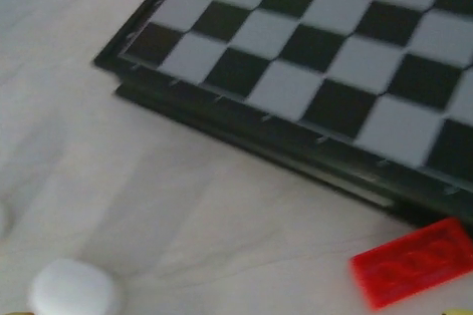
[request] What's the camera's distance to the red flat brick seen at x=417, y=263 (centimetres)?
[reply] ~22.4 centimetres
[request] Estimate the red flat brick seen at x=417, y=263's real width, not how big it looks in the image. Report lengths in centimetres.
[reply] ~3.2 centimetres
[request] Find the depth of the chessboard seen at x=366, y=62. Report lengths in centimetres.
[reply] ~26.7 centimetres
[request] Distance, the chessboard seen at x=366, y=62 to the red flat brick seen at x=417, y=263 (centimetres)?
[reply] ~13.6 centimetres
